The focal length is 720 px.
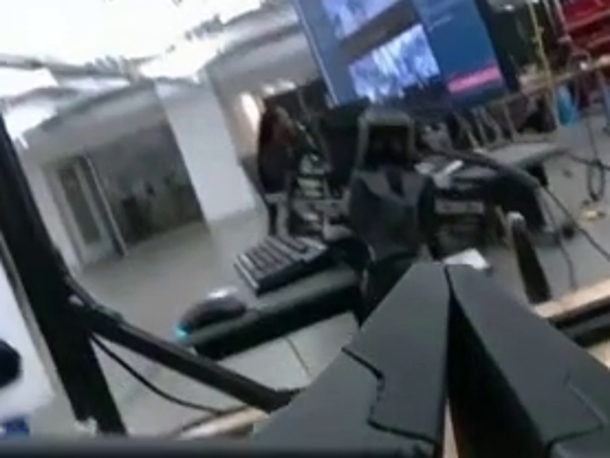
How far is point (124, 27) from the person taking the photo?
5320 millimetres

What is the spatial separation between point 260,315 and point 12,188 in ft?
1.642

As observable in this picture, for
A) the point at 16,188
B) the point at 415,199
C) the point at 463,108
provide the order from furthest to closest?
the point at 463,108 > the point at 16,188 > the point at 415,199

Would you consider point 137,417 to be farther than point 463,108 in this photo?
No

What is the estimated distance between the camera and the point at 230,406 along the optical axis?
0.948 m

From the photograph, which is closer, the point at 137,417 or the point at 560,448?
the point at 560,448

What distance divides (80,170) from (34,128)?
1.473ft

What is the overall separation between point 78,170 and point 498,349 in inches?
223.87

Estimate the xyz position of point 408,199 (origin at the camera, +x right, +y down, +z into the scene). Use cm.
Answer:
(8.6, -2.5, 58.1)

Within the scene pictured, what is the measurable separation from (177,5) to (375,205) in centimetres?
504.7

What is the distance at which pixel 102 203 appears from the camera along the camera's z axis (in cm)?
552.8

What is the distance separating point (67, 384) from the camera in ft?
2.644

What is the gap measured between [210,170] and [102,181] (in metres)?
0.805

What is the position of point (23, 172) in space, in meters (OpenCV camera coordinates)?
(-0.301, -0.062, 0.793)

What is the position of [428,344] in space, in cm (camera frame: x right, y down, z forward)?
(1.3, 1.2, 7.6)

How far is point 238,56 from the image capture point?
5341mm

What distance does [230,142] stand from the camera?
547.5 centimetres

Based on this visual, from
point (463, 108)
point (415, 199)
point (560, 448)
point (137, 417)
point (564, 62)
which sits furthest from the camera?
point (564, 62)

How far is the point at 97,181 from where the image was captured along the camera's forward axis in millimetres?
5498

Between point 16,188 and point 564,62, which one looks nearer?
point 16,188

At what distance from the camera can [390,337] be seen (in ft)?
0.259

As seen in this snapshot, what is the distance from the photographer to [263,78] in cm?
536.4

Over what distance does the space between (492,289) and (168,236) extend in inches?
217.85
